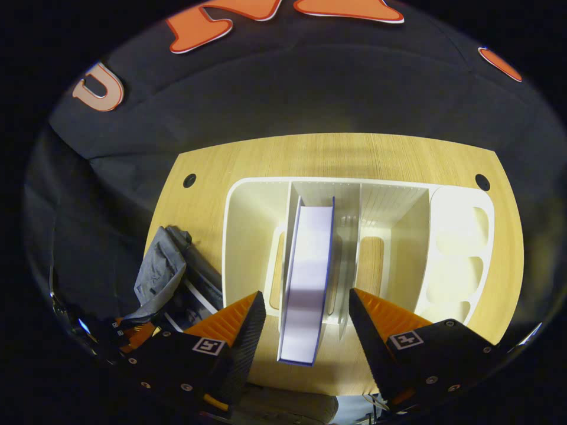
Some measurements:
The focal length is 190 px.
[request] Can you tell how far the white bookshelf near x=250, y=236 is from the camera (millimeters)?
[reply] 312 millimeters
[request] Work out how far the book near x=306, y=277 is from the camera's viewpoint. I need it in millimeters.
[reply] 129 millimeters
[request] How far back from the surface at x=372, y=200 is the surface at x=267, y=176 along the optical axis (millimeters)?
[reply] 236 millimeters
